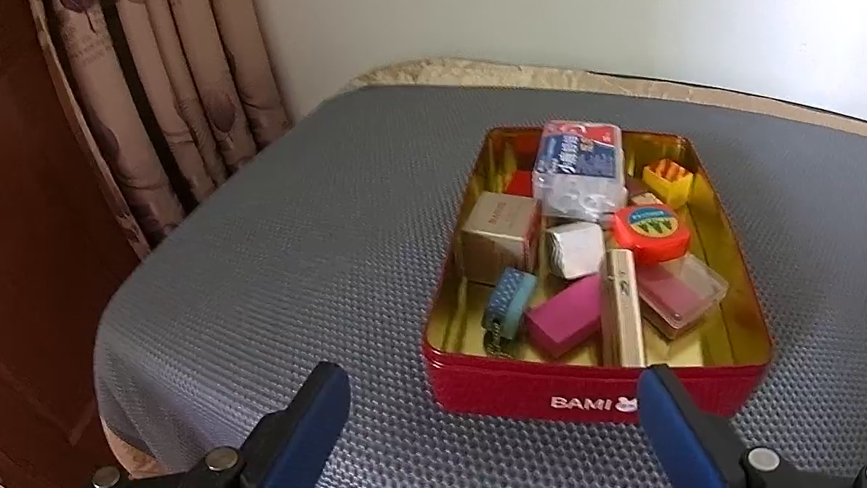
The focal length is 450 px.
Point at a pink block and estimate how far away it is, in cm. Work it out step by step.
Pixel: (562, 324)
Edges: (556, 293), (585, 341)
Apparent size = √((585 − 556)² + (341 − 293)²) = 56 px
Actual size ≈ 3.3 cm
Depth = focal length × actual size ÷ apparent size = 450 × 3.3 ÷ 56 = 26.5 cm
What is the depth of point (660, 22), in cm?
54.1
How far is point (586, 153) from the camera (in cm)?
30.0
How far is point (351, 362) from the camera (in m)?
0.262
